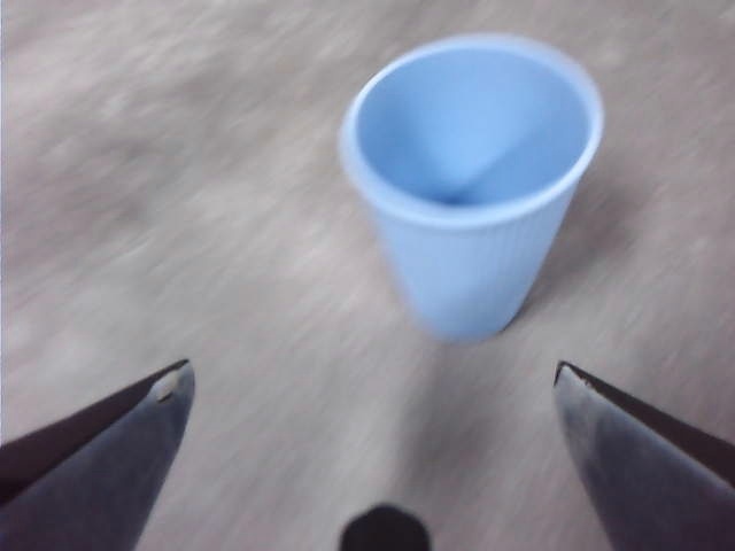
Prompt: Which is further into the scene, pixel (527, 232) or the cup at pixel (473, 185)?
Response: cup at pixel (473, 185)

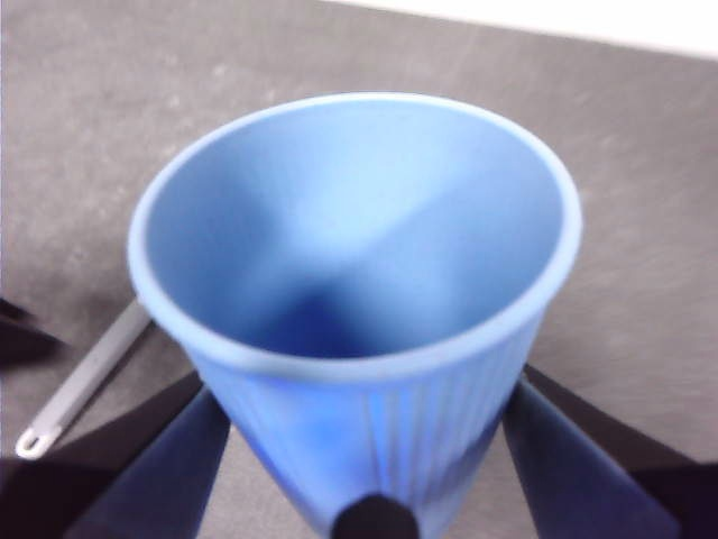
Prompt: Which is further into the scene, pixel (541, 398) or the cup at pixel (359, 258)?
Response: cup at pixel (359, 258)

